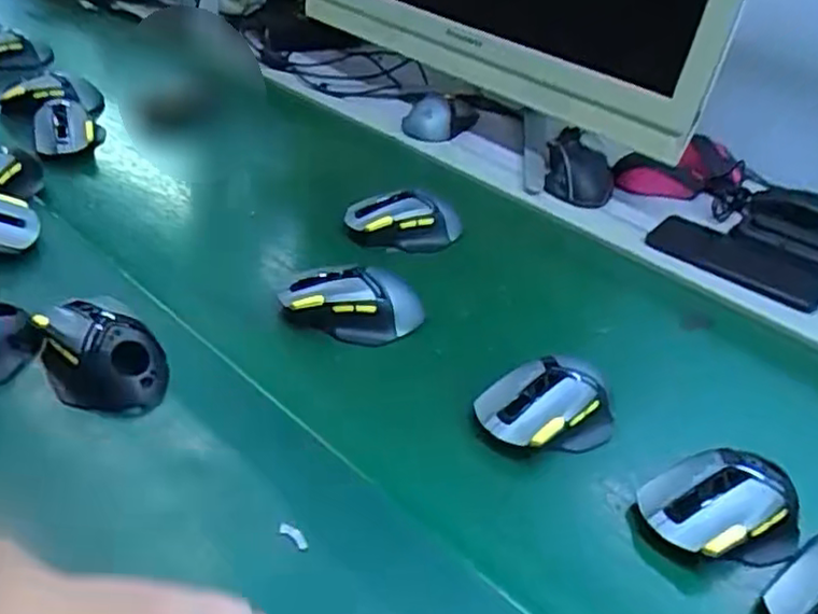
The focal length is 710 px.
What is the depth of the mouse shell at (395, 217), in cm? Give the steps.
Edge pixels: (343, 221), (460, 221)
Real size ≈ 11.7 cm
Apparent size = 460 − 343 = 117 px
Distance = focal length × real size ÷ apparent size = 710 × 11.7 ÷ 117 = 71.0 cm
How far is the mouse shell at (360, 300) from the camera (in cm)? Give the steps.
Edge pixels: (277, 297), (424, 312)
Real size ≈ 12.4 cm
Apparent size = √((424 − 277)² + (312 − 297)²) = 148 px
Distance = focal length × real size ÷ apparent size = 710 × 12.4 ÷ 148 = 59.5 cm
